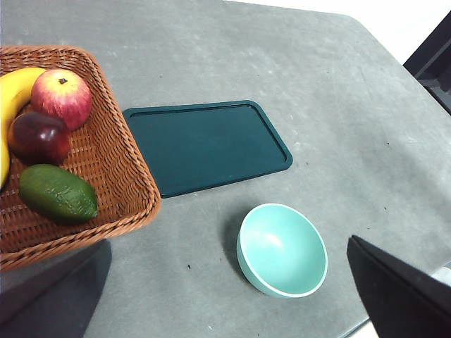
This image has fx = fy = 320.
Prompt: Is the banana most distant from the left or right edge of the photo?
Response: Right.

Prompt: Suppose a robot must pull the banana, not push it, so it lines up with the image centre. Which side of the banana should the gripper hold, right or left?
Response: Right.

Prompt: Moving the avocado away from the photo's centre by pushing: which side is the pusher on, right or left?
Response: Right.

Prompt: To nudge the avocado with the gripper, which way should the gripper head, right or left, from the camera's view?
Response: Left.

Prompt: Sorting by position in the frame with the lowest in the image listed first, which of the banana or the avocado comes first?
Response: The avocado.

